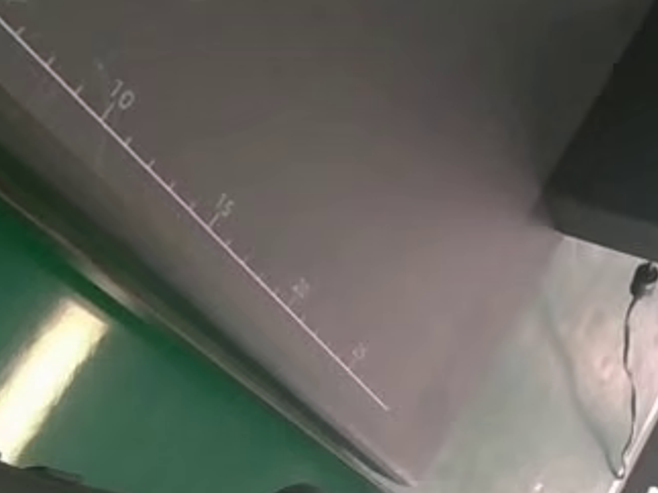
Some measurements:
How far back from the lens is the spot at pixel (229,306)?
(a) 167 mm (b) 102 mm (c) 272 mm (d) 63 mm
Answer: c
How far back from the lens is the spot at pixel (58,29)?
(a) 632 mm (b) 360 mm (c) 117 mm (d) 205 mm
Answer: d
How far back from the lens is the spot at pixel (585,135)?
(a) 608 mm (b) 252 mm (c) 392 mm (d) 162 mm
Answer: c
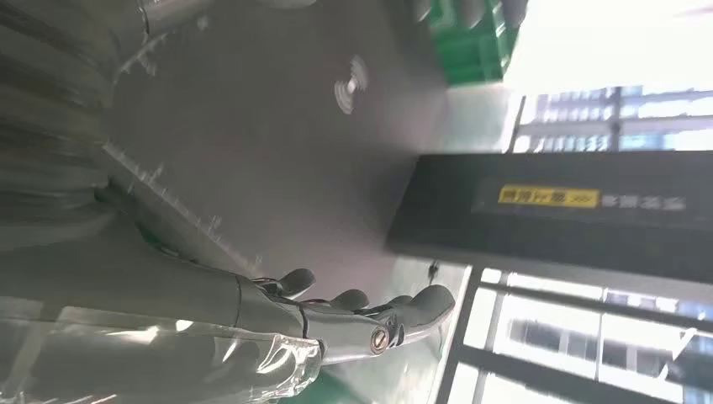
How far back from the lens is the spot at pixel (260,154)?
(a) 142 mm (b) 423 mm (c) 245 mm
Answer: c
How far back from the lens is the spot at pixel (217,128)?
(a) 112 mm (b) 217 mm (c) 58 mm
Answer: b
How far back from the lens is the spot at pixel (268,134)?
(a) 1752 mm (b) 913 mm (c) 248 mm (d) 476 mm
Answer: c
